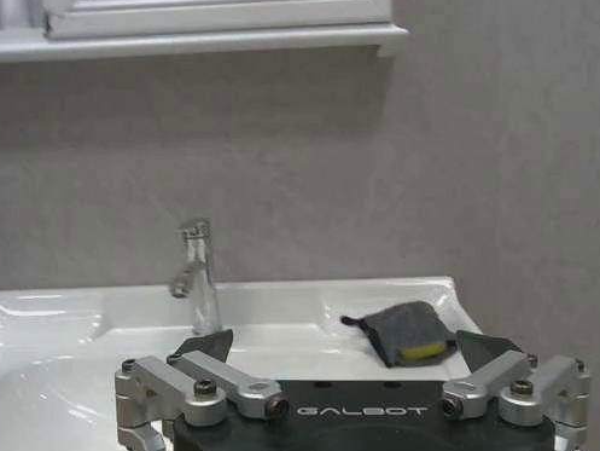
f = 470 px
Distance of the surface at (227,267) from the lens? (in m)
0.818 m
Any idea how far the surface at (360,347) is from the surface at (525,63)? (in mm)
518 mm
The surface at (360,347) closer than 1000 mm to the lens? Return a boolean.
true
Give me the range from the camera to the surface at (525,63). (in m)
0.736 m
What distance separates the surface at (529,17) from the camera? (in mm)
726 mm
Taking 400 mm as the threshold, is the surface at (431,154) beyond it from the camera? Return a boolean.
true
